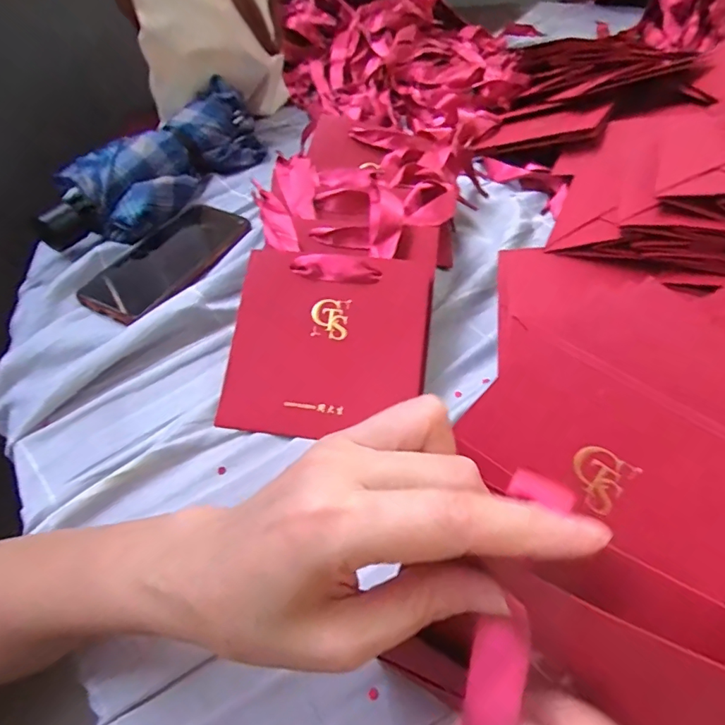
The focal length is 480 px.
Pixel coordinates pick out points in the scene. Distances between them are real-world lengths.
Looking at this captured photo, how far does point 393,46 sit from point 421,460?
0.705 metres

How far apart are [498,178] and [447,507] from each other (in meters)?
0.491

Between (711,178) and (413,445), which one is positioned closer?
(413,445)

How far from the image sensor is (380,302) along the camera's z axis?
35.6 cm

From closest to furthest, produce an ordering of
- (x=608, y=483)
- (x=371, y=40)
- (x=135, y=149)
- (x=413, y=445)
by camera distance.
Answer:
(x=413, y=445)
(x=608, y=483)
(x=135, y=149)
(x=371, y=40)

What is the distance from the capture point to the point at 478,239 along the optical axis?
477mm

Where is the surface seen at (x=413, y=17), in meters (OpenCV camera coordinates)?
(0.075, -0.506, 0.707)

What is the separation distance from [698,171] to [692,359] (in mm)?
169

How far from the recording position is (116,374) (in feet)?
1.207

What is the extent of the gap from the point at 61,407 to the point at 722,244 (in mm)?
468

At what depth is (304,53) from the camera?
2.558 feet

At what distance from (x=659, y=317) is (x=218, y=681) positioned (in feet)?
0.994

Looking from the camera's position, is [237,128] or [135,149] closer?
[135,149]

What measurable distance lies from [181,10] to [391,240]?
38.8cm

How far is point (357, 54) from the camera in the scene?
2.241 ft

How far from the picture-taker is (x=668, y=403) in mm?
243

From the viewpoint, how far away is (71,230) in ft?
1.560

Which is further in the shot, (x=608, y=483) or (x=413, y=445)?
(x=608, y=483)

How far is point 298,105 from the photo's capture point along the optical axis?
0.679 metres

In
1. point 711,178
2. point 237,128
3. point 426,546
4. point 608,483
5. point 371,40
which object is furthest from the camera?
point 371,40

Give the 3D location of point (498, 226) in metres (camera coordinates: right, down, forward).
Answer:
(0.136, -0.136, 0.483)

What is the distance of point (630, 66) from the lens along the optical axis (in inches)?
19.53

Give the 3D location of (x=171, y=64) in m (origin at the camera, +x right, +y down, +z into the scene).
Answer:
(-0.212, -0.330, 0.534)
